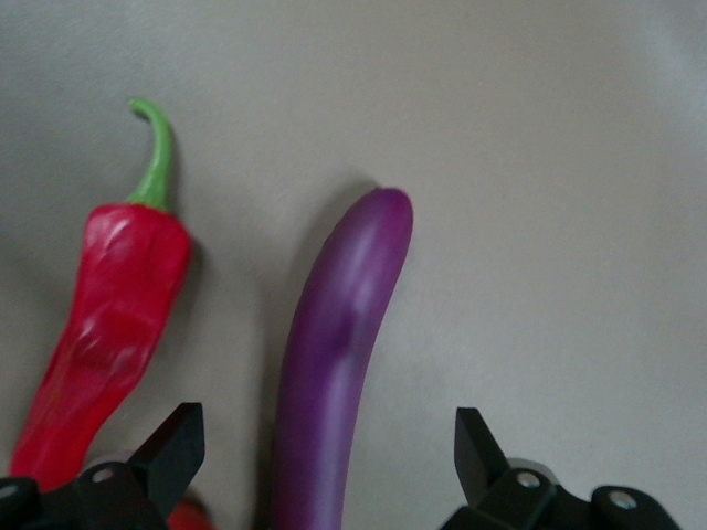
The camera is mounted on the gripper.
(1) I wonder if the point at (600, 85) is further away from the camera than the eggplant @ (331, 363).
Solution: Yep.
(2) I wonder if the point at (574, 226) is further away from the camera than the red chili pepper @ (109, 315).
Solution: Yep.
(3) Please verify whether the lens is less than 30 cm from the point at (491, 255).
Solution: Yep.
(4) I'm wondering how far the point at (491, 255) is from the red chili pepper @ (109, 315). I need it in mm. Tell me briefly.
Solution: The estimated distance from the point at (491, 255) to the red chili pepper @ (109, 315) is 184 mm.
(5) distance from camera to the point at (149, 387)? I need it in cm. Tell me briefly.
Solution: Looking through the camera, the point at (149, 387) is about 20.1 cm away.
